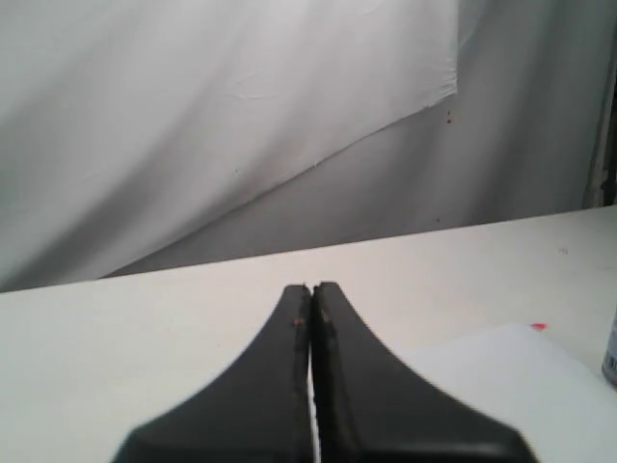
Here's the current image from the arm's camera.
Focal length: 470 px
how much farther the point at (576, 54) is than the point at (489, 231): 347 millimeters
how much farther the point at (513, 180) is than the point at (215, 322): 736 millimeters
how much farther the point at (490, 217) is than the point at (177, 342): 793 millimeters
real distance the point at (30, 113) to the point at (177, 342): 521 millimeters
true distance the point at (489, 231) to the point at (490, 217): 512 millimeters
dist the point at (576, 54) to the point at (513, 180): 351 millimeters
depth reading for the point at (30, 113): 815 millimeters
